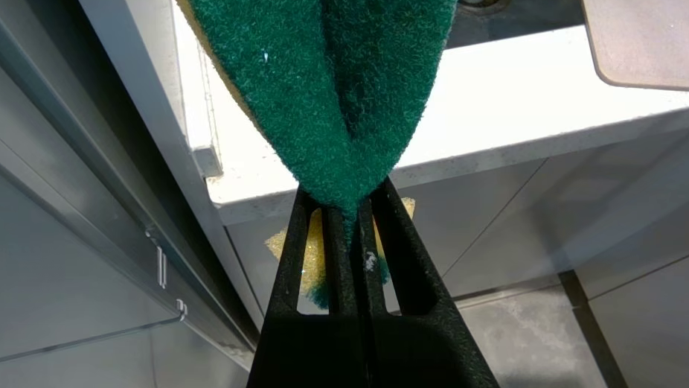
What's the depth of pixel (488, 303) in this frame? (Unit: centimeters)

121 centimeters

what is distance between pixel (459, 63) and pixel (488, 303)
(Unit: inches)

36 inches

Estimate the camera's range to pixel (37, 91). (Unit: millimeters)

198 millimeters

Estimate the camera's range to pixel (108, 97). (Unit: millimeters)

255 millimeters

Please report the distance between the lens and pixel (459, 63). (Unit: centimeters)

41 centimeters

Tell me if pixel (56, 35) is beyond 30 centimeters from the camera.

no

